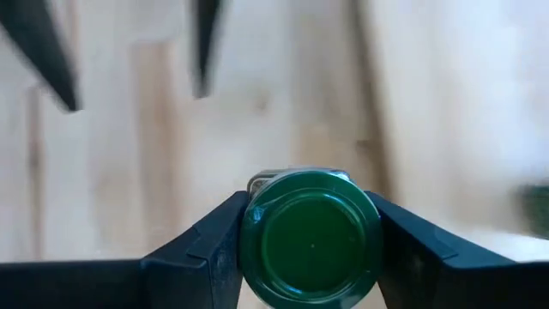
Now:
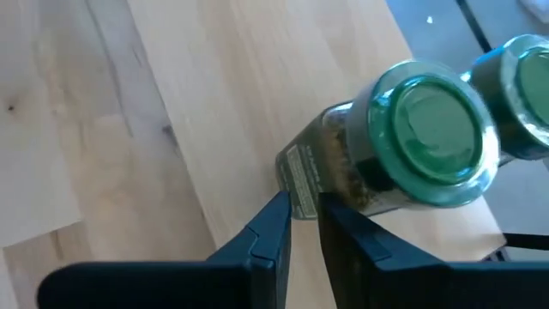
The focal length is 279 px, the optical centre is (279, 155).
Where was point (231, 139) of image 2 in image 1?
[429, 173]
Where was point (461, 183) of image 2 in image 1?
moved
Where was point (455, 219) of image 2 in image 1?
out of view
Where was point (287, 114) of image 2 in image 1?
[474, 161]
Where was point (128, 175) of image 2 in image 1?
hidden
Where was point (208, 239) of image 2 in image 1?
hidden
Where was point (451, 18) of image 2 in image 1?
out of view
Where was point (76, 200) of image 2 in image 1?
hidden
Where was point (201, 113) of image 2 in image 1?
[411, 147]
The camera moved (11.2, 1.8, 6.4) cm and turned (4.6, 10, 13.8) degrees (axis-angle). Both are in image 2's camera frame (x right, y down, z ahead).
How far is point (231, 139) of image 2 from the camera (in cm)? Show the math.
Match in image 1: (429, 173)
Lens distortion: small
Corrected for the turn = (429, 173) rotated by (-4.6, -10, -13.8) degrees = (374, 165)
Shift in x = 374 − 231 = 143 px
Pixels from centre = 374 − 279 = 95 px
Depth = (focal length × move right − pixels from centre × move ahead) / shift = (279 × 11.2 − 95 × 6.4) / 143 = (3124.8 − 608) / 143 = 2516.8 / 143 = 17.6 cm
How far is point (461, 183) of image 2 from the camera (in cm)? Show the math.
Match in image 1: it moved, so can't triangulate
Estimated depth ≈ 8.5 cm
